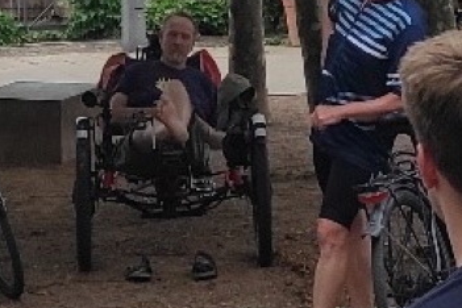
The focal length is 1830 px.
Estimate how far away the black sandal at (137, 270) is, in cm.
807.0
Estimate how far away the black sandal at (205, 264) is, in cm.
810.2
